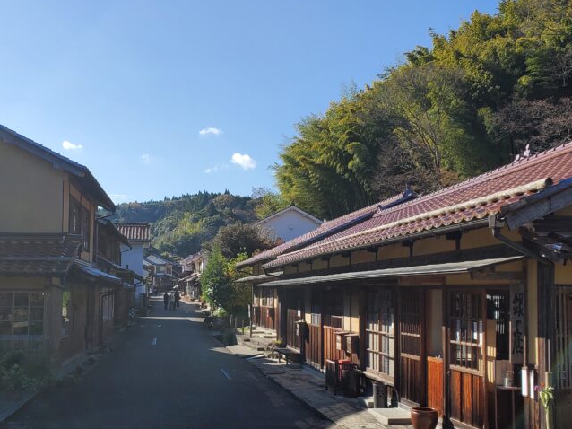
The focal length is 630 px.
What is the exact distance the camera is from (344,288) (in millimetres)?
16233

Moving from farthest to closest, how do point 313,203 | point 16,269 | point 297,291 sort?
point 313,203 > point 297,291 > point 16,269

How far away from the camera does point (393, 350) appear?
41.3ft

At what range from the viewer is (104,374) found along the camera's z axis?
1739 cm

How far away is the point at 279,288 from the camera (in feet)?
79.6

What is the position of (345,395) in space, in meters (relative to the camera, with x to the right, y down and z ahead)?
(1.31, 3.99, 13.91)

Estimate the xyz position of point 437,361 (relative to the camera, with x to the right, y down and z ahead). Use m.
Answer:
(2.53, 2.47, 10.72)

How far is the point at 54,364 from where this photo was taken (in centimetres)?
1640

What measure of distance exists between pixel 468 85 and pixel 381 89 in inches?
330

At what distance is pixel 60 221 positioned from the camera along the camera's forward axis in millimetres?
18338

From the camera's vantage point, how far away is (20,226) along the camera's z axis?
717 inches

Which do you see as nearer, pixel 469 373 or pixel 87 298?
pixel 469 373

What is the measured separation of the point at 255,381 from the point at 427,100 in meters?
21.9

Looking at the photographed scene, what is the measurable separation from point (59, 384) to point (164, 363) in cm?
548

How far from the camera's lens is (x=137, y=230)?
55.4 meters

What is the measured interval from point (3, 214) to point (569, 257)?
15739 mm

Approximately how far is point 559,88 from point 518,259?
22.4 m

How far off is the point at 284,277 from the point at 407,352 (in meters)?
11.0

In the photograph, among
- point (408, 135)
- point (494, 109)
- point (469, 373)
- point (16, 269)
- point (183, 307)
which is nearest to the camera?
point (469, 373)

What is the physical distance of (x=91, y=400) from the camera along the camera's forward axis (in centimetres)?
1318

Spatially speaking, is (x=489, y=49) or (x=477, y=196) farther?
(x=489, y=49)

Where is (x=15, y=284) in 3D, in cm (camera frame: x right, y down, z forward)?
(-709, 182, 1612)

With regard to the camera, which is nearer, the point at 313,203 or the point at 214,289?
the point at 214,289
